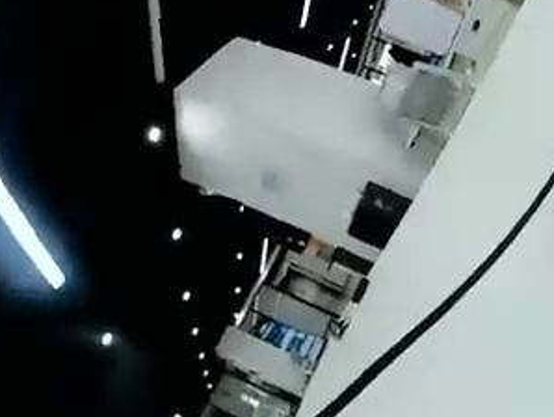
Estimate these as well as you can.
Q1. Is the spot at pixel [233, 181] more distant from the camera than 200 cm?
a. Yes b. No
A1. a

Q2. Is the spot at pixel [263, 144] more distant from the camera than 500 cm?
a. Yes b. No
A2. b

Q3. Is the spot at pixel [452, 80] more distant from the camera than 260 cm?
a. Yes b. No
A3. b

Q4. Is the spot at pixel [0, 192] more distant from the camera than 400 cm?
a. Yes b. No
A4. b

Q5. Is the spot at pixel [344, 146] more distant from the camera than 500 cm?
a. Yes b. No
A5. b

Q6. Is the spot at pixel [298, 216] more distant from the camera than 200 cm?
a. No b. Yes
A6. b

